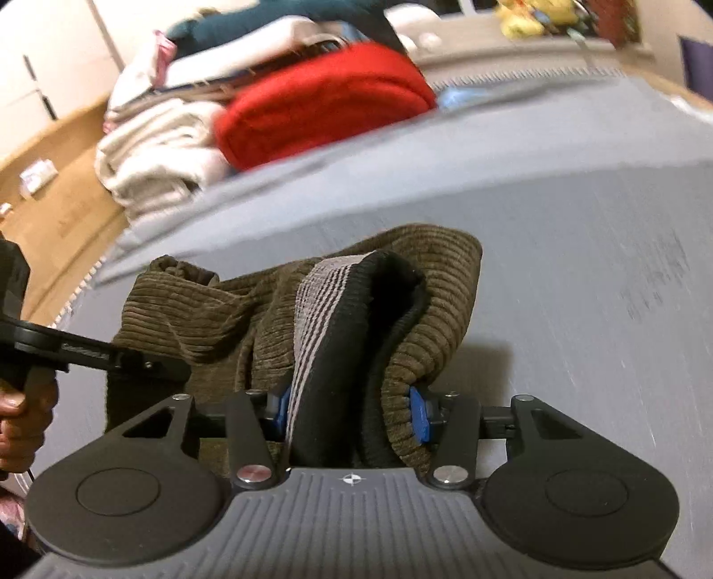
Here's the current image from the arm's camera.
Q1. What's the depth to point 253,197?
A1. 72.3 cm

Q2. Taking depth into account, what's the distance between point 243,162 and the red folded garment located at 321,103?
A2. 30.0 cm

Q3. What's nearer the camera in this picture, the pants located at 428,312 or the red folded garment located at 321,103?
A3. the pants

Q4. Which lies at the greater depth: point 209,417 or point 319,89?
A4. point 319,89

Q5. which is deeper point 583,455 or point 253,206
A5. point 253,206

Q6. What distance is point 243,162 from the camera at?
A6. 84.4 cm

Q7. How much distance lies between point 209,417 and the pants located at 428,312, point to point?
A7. 8.6 cm

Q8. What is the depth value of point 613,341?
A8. 19.4 cm

